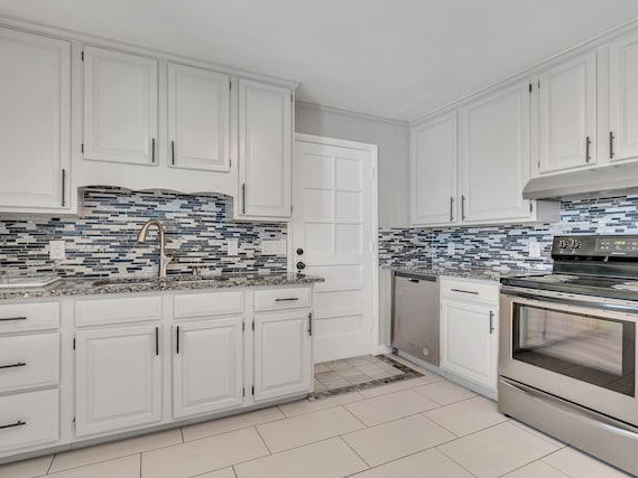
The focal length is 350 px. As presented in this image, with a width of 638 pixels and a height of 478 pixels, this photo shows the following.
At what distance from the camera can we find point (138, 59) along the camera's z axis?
7.35ft

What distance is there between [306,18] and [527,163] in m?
1.85

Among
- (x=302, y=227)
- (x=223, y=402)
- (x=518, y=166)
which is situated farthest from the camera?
(x=302, y=227)

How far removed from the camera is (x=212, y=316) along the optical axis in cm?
216

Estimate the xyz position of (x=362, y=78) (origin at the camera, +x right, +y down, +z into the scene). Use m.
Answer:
(0.34, -1.24, 2.73)

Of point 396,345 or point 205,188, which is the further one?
point 396,345

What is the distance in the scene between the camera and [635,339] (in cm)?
174

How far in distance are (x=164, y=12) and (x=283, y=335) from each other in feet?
6.72

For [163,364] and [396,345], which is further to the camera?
[396,345]

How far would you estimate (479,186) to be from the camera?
297 centimetres

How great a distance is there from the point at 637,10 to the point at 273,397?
3.09 metres

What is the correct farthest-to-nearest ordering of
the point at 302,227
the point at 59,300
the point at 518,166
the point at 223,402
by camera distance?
the point at 302,227 > the point at 518,166 > the point at 223,402 > the point at 59,300

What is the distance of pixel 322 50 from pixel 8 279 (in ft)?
7.84

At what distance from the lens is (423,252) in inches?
152

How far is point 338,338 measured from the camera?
133 inches

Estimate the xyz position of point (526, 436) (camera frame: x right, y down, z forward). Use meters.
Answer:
(1.22, 1.16, 2.10)

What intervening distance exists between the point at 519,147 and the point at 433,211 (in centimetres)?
95

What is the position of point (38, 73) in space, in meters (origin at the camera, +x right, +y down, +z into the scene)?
(-1.64, -0.97, 2.01)

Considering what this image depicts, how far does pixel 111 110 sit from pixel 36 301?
121cm

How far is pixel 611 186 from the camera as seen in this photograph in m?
2.08

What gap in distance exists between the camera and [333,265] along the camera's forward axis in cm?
334

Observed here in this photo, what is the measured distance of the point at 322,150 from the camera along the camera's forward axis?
10.7 ft

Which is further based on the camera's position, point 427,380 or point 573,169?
point 427,380
